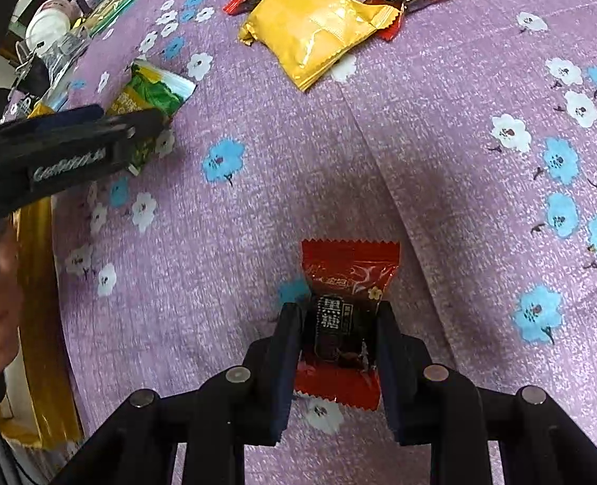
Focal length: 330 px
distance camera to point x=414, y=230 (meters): 0.13
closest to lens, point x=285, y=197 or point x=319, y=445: point x=319, y=445
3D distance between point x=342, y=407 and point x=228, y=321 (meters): 0.07
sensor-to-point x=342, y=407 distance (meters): 0.12
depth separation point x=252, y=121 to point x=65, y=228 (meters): 0.05
